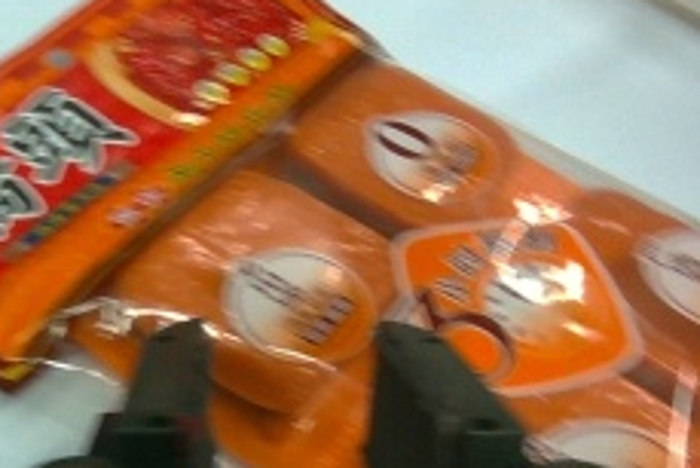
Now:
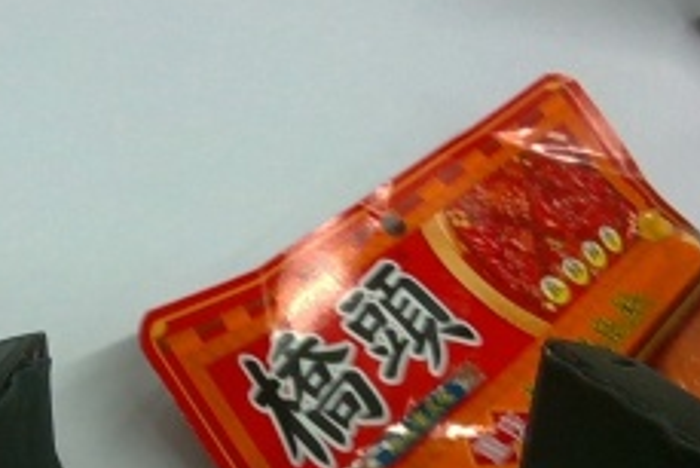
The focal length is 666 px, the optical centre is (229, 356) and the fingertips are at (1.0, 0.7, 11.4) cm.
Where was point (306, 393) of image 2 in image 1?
out of view
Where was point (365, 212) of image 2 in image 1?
[31, 51]
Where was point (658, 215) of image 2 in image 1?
[323, 20]
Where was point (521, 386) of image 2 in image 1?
[166, 168]
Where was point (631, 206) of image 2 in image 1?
[295, 16]
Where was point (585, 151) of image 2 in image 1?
out of view
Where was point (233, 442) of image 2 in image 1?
out of view
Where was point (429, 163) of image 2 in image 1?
[98, 4]
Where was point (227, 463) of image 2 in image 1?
out of view
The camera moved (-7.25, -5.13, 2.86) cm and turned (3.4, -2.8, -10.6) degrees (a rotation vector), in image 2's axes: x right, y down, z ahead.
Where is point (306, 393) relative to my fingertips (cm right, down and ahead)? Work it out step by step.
In image 1: out of view, so can't triangulate
Estimated depth ~ 15.3 cm
Right of the camera = (x - centre x) * depth / focal length = (306 - 229) * 15.3 / 666 = 1.8 cm
Down from the camera = (y - centre y) * depth / focal length = (393 - 356) * 15.3 / 666 = 0.9 cm
Offset = (right, down, depth) - fingertips = (1.8, 0.9, 15.3) - (1.0, 0.7, 11.4) = (0.8, 0.2, 3.9) cm
Between the fingers? no
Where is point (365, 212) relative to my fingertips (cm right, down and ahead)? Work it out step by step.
In image 1: (31, 51)
Lens distortion: small
With the camera's turn undone = (31, 51) rotated by (-3.4, 2.8, 10.6) degrees = (124, 74)
Parallax in x = 124 - 365 = -241 px
Pixels from centre = 124 - 229 = -105 px
Depth = (focal length * move right - pixels from centre * move ahead) / parallax = (666 * (-7.25) - (-105) * 2.86) / (-241) = (-4828.5 - (-300.3)) / (-241) = -4528.2 / (-241) = 18.8 cm
Right of the camera = (x - centre x) * depth / focal length = (365 - 229) * 18.8 / 666 = 3.8 cm
Down from the camera = (y - centre y) * depth / focal length = (212 - 356) * 18.8 / 666 = -4.1 cm
Offset = (right, down, depth) - fingertips = (3.8, -4.1, 18.8) - (1.0, 0.7, 11.4) = (2.8, -4.8, 7.4) cm
Between the fingers? no
